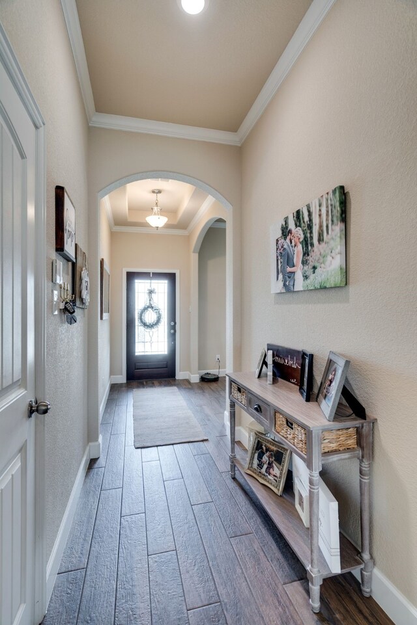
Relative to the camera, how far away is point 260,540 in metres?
1.71

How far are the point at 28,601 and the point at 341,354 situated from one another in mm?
1731

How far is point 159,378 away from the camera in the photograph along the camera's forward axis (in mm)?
5719

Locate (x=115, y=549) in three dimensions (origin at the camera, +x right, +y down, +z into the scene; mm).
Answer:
(-517, 1315, 1646)

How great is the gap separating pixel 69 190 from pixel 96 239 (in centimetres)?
79

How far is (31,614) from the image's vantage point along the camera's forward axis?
120 cm

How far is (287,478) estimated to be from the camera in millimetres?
2002

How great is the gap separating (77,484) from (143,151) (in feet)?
9.15

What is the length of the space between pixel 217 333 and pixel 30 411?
482 cm

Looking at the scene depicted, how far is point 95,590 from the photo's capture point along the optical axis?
1398mm

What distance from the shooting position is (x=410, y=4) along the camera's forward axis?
1163 millimetres

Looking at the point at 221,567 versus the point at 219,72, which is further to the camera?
the point at 219,72

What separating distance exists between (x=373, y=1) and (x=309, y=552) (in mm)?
2539

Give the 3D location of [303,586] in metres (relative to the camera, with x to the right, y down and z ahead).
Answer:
(0.45, 1.31, 1.42)

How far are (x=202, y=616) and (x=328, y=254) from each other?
5.91ft

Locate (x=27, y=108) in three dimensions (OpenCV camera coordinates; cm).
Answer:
(-68, -77, 112)

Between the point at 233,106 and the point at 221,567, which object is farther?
the point at 233,106

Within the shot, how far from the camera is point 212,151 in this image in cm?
292

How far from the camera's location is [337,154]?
159 centimetres

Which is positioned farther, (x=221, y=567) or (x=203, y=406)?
(x=203, y=406)

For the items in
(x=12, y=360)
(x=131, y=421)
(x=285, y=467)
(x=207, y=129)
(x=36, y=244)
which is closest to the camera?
(x=12, y=360)

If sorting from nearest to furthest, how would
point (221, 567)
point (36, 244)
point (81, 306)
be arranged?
point (36, 244) → point (221, 567) → point (81, 306)

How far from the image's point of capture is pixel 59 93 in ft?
5.22
